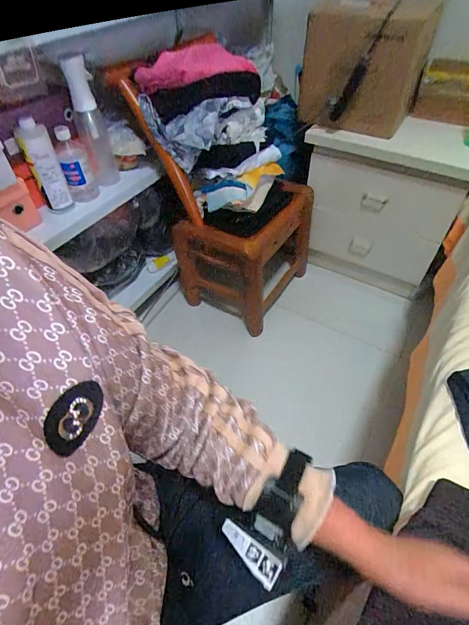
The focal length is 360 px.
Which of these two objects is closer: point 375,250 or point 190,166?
point 190,166

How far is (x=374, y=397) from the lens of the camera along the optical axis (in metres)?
1.05

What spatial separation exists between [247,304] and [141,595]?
0.90m

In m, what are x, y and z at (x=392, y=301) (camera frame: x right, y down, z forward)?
(0.545, -0.040, 1.231)

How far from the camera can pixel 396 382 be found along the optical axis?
1.01 metres

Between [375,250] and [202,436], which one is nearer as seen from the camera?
[202,436]

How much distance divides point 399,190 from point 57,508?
1.10m

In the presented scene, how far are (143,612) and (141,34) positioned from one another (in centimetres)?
95.6

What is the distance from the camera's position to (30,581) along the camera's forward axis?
15.7 cm

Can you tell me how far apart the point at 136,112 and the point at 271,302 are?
78.8 centimetres

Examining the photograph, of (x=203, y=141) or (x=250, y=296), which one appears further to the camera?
(x=250, y=296)

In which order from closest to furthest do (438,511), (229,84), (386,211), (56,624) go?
1. (56,624)
2. (438,511)
3. (229,84)
4. (386,211)

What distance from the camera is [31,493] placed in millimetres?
161

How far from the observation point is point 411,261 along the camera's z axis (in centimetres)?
123.3

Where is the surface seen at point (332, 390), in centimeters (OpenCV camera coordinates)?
(30.5, 24.1, 110.6)

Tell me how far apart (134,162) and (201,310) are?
514mm

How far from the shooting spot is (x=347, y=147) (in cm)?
93.7

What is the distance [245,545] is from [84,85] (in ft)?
2.85

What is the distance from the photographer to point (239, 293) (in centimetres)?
111.0

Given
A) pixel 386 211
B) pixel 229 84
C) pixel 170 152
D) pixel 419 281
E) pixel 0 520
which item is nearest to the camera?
pixel 0 520

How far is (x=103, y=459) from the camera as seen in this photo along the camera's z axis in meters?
0.20

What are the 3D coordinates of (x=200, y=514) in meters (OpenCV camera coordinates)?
(-0.039, 0.229, 0.403)

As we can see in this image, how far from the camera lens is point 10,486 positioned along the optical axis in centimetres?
15.3
